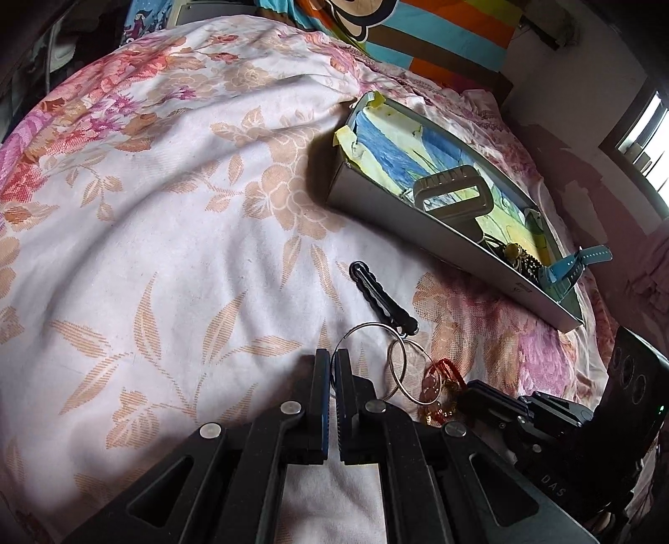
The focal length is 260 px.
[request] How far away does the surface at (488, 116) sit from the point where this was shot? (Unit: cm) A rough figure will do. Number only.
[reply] 95
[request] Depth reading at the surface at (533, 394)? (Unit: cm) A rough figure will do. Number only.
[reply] 15
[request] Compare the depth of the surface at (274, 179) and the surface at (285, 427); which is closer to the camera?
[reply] surface at (285, 427)
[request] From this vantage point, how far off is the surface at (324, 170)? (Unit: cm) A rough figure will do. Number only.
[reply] 16
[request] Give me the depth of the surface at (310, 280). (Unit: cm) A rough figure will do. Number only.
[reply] 13
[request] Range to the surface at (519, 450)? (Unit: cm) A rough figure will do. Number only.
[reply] 10
